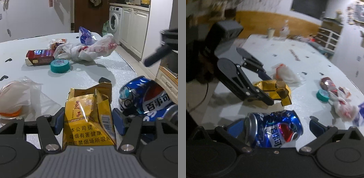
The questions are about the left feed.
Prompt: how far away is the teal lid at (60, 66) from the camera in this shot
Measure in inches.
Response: 11.9 inches

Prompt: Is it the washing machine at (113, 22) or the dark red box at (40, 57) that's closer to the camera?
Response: the dark red box

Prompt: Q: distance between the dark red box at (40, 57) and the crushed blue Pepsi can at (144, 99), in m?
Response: 0.281 meters

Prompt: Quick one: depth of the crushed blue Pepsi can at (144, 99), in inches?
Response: 7.1 inches

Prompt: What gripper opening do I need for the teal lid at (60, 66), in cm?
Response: 5.0 centimeters

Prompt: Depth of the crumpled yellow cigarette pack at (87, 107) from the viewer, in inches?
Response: 5.0 inches

